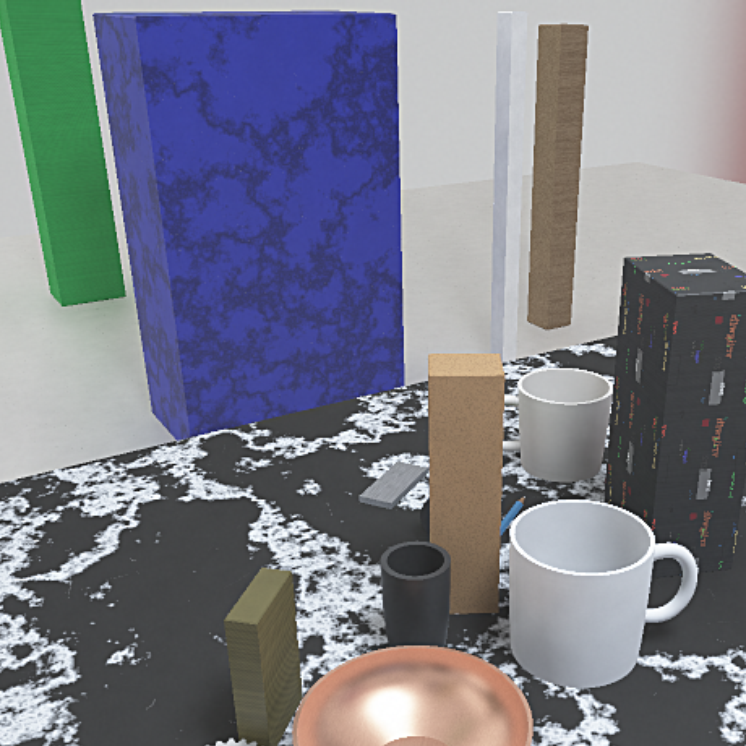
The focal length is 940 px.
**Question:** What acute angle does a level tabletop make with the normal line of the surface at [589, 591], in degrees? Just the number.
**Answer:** 0

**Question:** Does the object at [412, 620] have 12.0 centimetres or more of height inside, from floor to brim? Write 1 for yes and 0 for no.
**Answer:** 0

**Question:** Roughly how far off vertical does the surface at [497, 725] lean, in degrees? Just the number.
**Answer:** 51

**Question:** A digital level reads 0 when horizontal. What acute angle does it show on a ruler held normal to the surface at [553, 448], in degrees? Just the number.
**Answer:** 4

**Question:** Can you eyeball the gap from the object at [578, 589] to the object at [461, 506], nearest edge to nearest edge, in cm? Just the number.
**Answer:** 1.6

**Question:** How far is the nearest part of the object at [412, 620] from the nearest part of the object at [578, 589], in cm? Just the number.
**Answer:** 3.9

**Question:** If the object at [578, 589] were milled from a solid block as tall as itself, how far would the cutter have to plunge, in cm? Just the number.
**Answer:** 8.6

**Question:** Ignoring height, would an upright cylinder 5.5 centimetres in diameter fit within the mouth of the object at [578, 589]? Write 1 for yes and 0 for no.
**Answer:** 1

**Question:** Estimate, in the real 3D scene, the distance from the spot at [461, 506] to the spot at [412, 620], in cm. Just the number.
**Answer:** 8.4

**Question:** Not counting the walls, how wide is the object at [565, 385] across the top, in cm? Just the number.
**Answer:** 8.2

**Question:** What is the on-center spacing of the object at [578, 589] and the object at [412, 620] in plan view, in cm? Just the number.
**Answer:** 11.0

